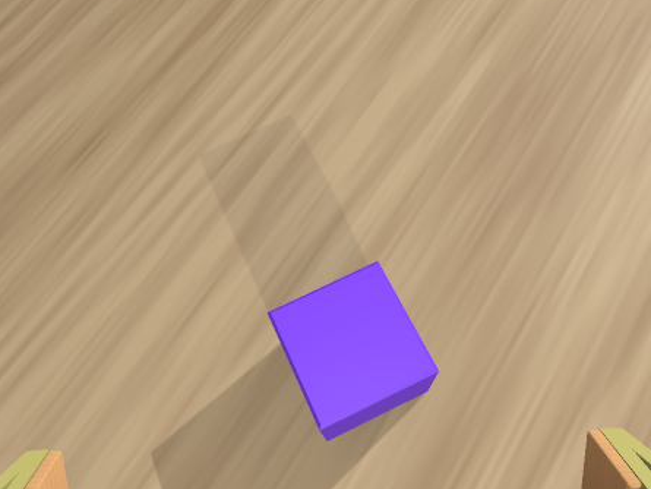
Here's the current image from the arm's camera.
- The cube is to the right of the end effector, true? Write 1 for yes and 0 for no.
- 1
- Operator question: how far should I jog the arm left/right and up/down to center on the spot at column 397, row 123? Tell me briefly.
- Go 3.7 centimetres to the right and 4.4 centimetres up.
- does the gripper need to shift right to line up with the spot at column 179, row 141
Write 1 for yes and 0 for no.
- 0
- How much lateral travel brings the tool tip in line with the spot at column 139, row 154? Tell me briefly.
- About 7.9 centimetres to the left.
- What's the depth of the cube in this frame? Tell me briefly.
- About 18.3 centimetres from the camera.
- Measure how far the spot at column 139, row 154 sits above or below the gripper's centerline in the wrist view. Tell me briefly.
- Estimate: 3.0 centimetres up.
